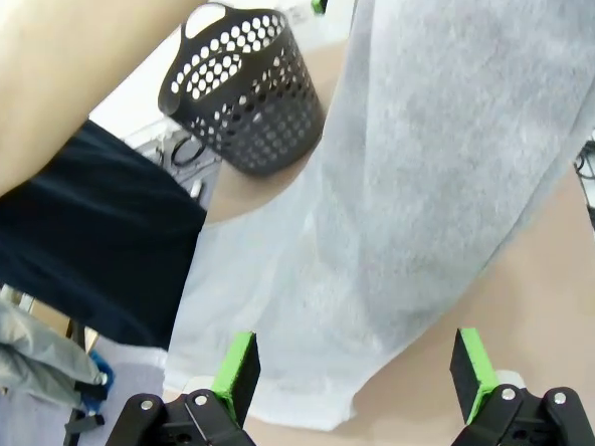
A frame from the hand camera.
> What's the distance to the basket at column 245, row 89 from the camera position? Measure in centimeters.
44.2 cm
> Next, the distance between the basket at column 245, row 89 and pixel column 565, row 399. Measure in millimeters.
452 mm
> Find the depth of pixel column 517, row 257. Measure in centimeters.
36.4 cm
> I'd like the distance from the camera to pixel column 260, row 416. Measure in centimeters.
39.8 cm
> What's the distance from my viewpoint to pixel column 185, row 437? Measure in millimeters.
85 mm
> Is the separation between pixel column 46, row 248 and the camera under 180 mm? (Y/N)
N
